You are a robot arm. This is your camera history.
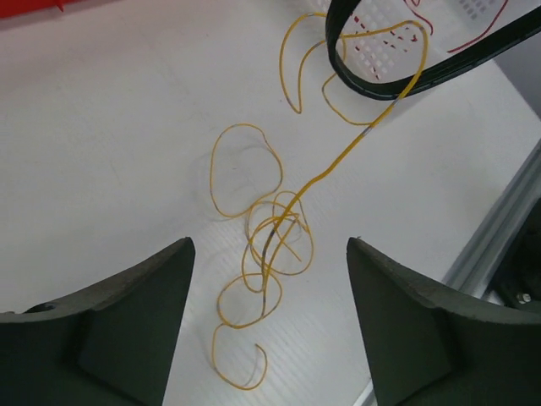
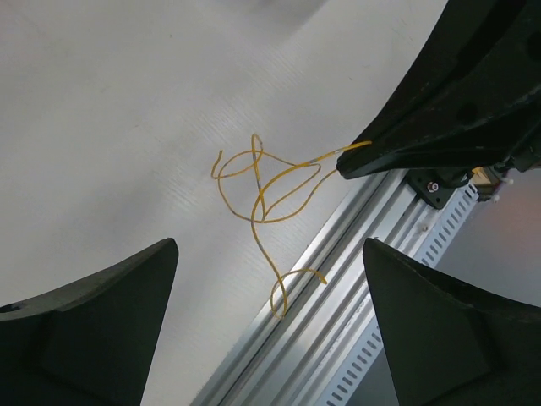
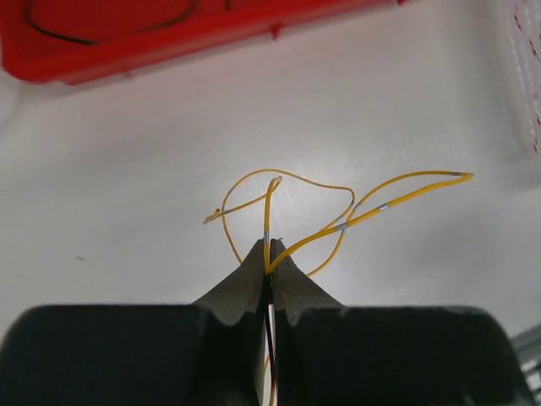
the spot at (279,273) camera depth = 10.1 centimeters
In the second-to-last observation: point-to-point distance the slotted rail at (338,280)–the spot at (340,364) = 10.5 centimeters
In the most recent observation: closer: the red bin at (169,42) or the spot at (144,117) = The red bin at (169,42)
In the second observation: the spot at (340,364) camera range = 40.9 centimeters
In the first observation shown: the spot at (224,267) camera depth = 27.5 centimeters
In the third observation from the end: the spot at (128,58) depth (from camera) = 30.0 centimeters
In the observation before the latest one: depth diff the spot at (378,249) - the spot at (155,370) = -20.9 centimeters
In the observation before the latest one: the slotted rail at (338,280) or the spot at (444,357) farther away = The slotted rail at (338,280)
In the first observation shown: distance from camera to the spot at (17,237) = 22.6 centimeters
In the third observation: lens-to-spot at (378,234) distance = 37.5 centimeters
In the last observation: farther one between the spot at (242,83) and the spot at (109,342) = The spot at (242,83)
